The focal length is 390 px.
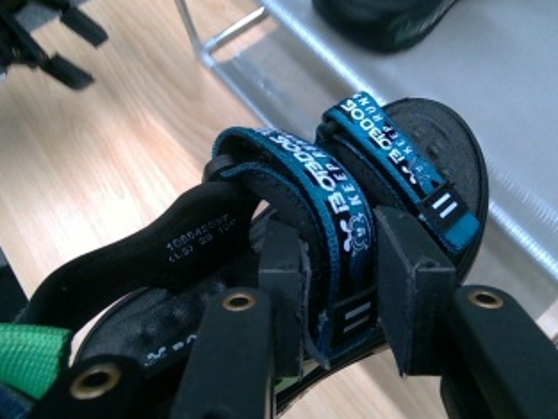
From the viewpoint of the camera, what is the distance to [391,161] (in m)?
0.107

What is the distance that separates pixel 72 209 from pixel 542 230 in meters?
0.420

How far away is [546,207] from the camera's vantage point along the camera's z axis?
18.4 centimetres

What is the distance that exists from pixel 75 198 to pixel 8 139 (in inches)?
4.71

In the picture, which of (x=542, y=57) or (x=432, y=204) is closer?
(x=432, y=204)

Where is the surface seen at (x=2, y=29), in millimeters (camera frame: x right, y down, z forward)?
(-222, -145, 327)

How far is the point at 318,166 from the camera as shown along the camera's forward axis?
95mm

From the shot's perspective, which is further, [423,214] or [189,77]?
[189,77]

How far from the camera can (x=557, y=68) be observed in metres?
0.217

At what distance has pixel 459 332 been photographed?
0.062m

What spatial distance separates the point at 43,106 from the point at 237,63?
9.15 inches

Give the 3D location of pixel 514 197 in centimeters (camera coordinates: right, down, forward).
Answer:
(11.9, -0.6, 18.7)

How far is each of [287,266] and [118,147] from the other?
41.5cm

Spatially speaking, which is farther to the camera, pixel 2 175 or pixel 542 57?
pixel 2 175

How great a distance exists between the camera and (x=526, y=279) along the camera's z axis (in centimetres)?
34.6

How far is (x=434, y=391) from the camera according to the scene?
1.069 ft

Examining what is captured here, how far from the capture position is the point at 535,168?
7.62 inches

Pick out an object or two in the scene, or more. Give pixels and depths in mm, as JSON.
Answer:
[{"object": "blue strap", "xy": [334, 197], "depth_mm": 91}]
